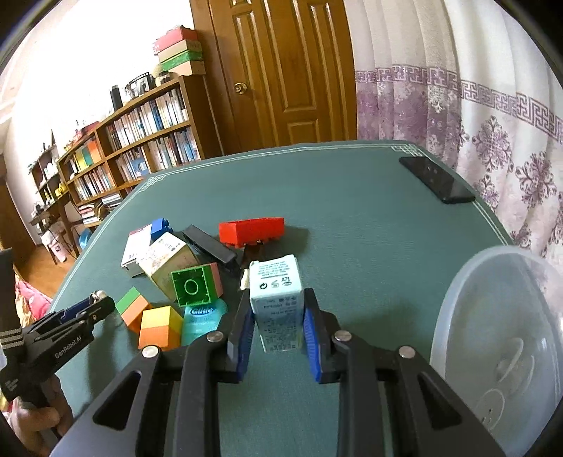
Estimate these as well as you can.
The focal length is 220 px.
- If the black phone were knocked straight sideways toward the closer of the photo's left and right edges, which edge would it head for, left or right?
- right
- Which way should the black phone be pushed to move it toward the middle of the photo, left or right?
- left
